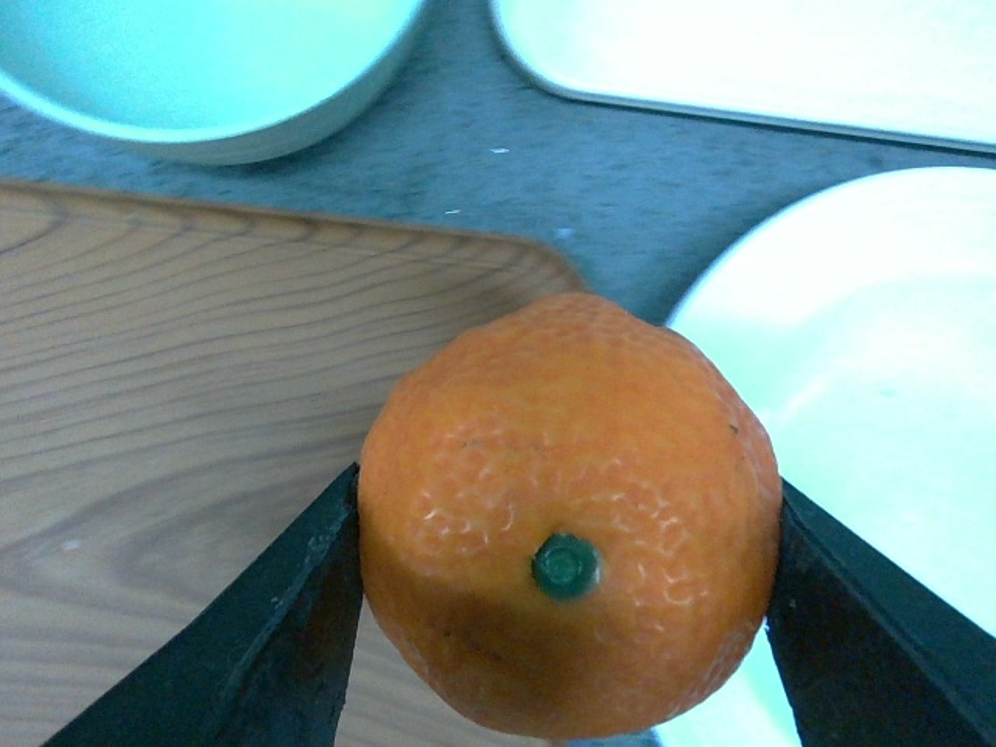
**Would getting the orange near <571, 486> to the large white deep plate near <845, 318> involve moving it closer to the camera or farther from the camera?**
Farther

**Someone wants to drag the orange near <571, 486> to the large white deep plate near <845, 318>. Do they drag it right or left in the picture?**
Right

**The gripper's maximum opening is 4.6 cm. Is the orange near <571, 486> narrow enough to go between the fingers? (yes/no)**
No

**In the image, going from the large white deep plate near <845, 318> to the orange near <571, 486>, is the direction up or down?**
Down

